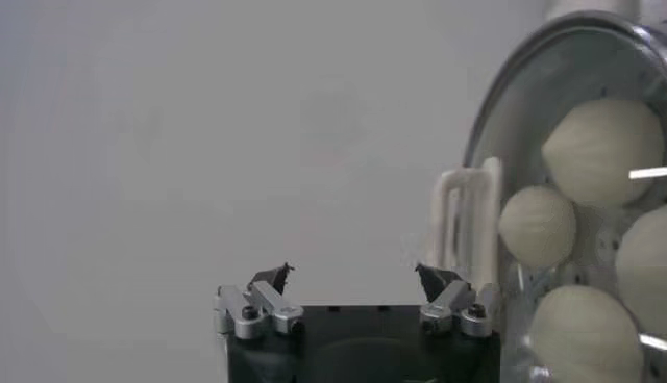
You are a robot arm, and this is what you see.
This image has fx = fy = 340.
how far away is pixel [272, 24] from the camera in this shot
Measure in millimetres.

611 mm.

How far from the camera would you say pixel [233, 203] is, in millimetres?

586 mm.

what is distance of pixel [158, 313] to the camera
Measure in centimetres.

56.4 cm.

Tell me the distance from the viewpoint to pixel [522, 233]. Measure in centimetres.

30.6 cm.

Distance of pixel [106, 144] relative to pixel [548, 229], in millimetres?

646 mm.

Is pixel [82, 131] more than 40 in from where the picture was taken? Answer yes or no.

No.

